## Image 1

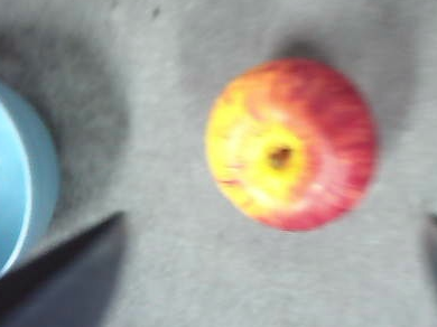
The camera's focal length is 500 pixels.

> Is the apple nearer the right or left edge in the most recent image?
right
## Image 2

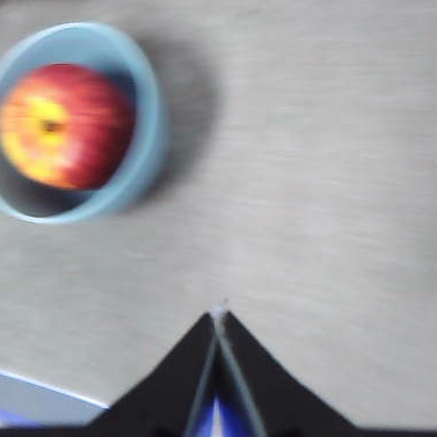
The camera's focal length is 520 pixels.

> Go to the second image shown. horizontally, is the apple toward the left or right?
left
